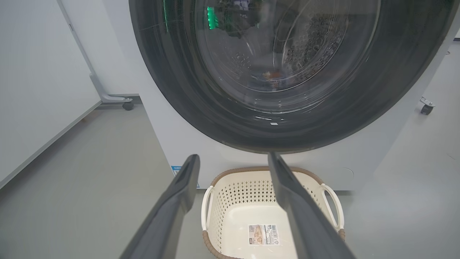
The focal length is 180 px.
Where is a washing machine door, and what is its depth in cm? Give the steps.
Pixel: (179, 90)
Endpoints: (152, 76), (419, 76)
Size in pixels = 419 - 152 = 267 px
Real size ≈ 44.2 cm
Depth = focal length × real size / size in pixels = 180 × 44.2 / 267 = 29.8 cm
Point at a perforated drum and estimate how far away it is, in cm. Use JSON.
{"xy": [316, 43], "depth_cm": 30.9}
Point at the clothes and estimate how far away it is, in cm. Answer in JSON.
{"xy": [271, 75], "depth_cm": 35.4}
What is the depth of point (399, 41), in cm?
24.7
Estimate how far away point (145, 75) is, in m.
0.34
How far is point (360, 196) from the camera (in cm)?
52.3
